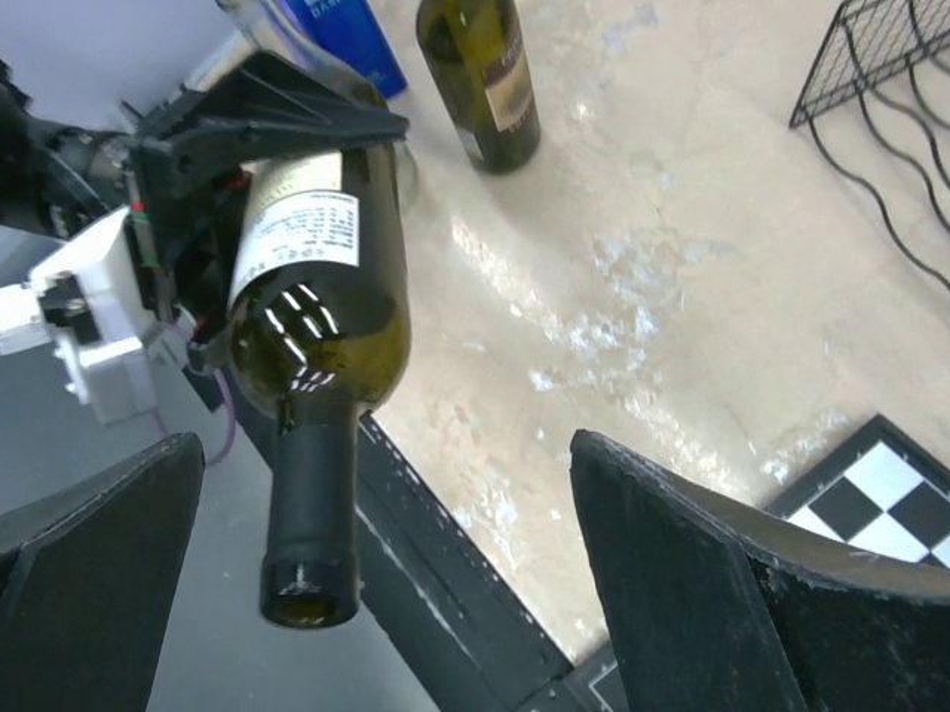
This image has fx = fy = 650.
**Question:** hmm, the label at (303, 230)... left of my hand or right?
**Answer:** left

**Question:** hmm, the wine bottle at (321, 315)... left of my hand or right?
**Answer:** left

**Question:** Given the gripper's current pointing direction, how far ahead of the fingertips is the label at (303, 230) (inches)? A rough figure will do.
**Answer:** 5

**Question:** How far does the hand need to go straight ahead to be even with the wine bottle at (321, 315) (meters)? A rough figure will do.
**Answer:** 0.09

